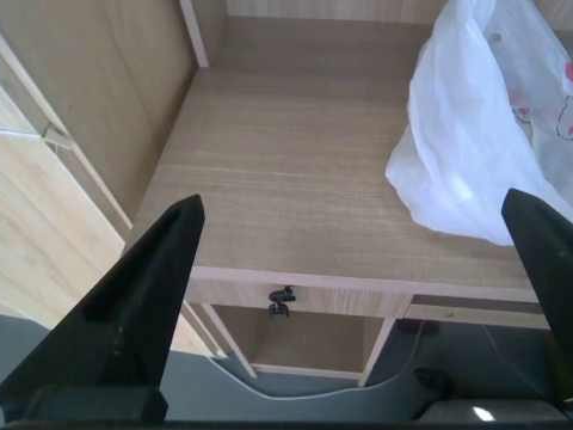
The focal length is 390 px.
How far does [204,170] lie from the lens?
46.1 cm

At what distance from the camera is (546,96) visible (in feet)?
1.517

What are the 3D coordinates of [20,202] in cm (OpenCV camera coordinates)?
(-30.6, -1.4, 46.1)

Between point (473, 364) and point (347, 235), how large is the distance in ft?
2.604

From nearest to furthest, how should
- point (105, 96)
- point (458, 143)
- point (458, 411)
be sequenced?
point (458, 143) → point (105, 96) → point (458, 411)

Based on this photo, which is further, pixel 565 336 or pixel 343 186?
pixel 343 186

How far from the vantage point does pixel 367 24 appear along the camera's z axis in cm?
63.0

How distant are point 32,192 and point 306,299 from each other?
0.325 metres

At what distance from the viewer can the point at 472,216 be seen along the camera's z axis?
0.361 metres

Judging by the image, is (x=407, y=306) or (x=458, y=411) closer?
(x=407, y=306)

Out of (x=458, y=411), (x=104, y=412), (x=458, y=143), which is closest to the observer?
(x=104, y=412)

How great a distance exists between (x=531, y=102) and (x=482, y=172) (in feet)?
0.709

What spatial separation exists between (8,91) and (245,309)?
1.926 feet

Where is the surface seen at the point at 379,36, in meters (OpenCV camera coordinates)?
(0.149, -0.288, 0.610)

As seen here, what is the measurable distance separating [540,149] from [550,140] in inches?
0.70

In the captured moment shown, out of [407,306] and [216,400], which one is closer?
[407,306]

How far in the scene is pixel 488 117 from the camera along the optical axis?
34.2 cm

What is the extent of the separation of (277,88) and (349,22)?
0.683ft

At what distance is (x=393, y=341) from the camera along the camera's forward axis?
1016 mm

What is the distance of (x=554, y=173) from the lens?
41.3 cm

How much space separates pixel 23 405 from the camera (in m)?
0.067

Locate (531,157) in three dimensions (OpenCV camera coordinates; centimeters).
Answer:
(22.8, -5.4, 33.9)

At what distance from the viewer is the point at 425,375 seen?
952 millimetres
